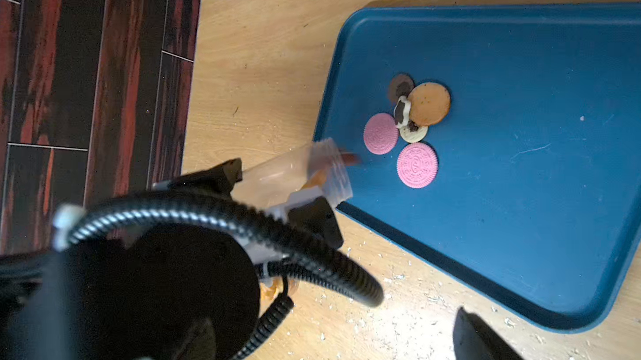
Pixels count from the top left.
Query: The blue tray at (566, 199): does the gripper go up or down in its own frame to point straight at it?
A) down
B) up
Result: A
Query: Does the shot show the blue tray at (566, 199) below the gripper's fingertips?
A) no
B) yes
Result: A
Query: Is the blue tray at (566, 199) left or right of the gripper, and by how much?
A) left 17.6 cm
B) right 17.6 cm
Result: B
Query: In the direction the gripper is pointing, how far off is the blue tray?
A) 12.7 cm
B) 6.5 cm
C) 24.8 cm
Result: A
